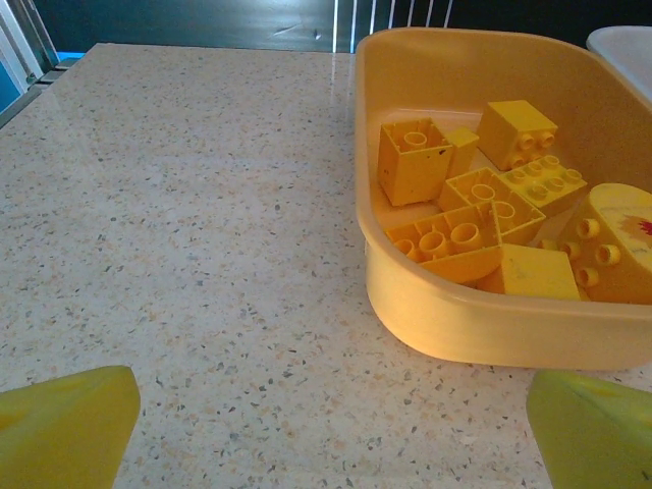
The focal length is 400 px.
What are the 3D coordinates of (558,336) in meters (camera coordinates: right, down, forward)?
(0.085, 0.034, 0.143)

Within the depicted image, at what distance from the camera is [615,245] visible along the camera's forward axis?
0.553ft

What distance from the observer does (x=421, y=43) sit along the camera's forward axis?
290mm

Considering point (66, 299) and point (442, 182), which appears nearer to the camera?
point (66, 299)

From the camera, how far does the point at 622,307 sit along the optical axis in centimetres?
12.4

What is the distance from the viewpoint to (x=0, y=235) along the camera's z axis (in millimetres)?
226

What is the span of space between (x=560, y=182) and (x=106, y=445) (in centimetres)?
25.3

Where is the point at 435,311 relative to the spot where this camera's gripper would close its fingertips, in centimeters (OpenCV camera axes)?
(3.8, -1.0, 5.1)

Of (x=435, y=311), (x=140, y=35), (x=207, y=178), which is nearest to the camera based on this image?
(x=435, y=311)

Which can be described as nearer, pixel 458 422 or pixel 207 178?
pixel 458 422

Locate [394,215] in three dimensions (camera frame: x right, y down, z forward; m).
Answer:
(0.042, -0.017, 0.242)

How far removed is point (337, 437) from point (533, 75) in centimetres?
28.8

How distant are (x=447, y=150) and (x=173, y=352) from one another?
0.577 feet

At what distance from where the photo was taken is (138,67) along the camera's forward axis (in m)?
0.38

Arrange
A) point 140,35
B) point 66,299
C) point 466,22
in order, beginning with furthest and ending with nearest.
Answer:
point 140,35
point 466,22
point 66,299

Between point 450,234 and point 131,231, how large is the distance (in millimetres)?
179

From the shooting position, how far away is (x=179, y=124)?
0.31 m

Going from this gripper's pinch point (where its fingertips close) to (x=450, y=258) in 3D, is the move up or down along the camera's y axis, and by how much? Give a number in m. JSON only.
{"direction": "up", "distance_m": 0.028}

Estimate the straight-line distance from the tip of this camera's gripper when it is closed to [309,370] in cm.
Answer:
8.7

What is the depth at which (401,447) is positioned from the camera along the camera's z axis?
0.16 m

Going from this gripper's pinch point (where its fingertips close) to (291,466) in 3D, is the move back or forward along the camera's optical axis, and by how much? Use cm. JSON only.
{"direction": "forward", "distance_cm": 5.7}

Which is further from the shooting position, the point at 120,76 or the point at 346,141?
the point at 120,76

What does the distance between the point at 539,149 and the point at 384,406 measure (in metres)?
0.20

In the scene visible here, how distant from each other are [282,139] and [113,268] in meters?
0.15

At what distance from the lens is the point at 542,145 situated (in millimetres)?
262

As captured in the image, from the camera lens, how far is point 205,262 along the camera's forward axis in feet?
0.71

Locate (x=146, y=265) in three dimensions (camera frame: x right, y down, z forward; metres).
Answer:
(-0.098, 0.012, 0.215)
